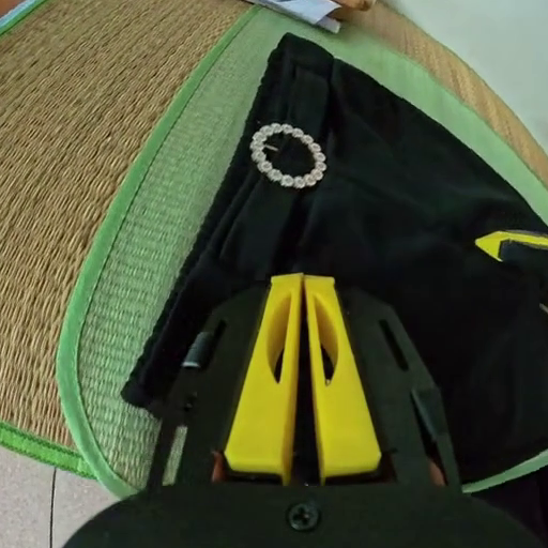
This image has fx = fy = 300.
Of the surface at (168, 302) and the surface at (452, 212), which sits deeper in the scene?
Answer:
surface at (452, 212)
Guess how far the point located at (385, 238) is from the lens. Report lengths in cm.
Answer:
27.1
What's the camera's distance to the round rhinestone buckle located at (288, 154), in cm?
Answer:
26.1
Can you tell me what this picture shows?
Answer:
A gripper with two yellow fingers is held over a black garment or piece of fabric with a sparkly ring-shaped buckle, spread on woven mats.
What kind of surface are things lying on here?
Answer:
They are lying on woven straw-like mats with green edging, over a pale tiled floor.
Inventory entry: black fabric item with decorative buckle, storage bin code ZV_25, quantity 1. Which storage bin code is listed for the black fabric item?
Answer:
ZV_25
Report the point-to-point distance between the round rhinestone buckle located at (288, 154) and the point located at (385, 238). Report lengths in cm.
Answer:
11.9
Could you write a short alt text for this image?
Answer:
Yellow gripper fingers above black fabric with a sparkling buckle on green-edged woven mats.
